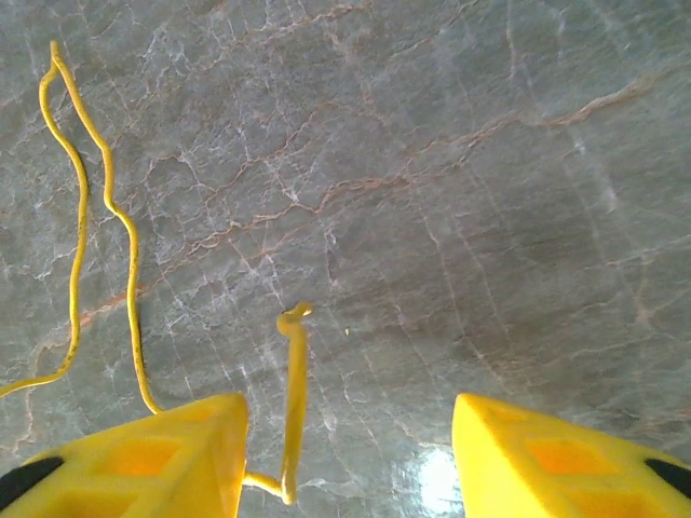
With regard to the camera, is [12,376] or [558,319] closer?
[558,319]

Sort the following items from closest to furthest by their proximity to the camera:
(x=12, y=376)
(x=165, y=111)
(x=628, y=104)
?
(x=628, y=104)
(x=165, y=111)
(x=12, y=376)

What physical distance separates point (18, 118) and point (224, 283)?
0.133m

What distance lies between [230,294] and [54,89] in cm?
12.4

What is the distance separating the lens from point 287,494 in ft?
0.466

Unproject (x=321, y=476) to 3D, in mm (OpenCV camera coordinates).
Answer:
(-9, 73, 138)

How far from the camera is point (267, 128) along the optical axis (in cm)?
14.0

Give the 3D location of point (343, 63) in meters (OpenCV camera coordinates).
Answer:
(-0.002, -0.059, 0.129)

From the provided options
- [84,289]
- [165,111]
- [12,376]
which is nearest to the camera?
[165,111]

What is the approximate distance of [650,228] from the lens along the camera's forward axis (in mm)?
101

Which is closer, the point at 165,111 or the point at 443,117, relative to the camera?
the point at 443,117

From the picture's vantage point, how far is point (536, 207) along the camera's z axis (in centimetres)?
11.0

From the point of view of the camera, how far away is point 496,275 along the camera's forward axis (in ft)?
0.377

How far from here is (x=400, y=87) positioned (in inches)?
4.83

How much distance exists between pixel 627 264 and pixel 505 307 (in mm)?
31

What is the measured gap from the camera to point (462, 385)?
12.0cm

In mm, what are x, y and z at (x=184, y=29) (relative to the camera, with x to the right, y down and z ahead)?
(-60, -82, 151)

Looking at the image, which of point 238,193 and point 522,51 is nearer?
point 522,51

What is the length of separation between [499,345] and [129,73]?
0.165m

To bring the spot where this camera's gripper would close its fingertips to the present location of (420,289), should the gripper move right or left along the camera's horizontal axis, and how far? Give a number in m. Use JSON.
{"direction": "right", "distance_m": 0.020}

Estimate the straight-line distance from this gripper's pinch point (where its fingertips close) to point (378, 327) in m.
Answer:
0.038

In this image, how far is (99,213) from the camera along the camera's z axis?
0.172 m

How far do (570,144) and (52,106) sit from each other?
20.2 cm

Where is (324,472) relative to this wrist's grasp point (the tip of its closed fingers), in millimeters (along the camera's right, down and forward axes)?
(-9, 36, 44)

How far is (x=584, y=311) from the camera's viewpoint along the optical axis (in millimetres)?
107

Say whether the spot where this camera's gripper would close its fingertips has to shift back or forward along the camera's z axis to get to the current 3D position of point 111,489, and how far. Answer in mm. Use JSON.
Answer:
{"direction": "back", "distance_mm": 36}

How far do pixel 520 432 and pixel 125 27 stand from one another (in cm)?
18.9
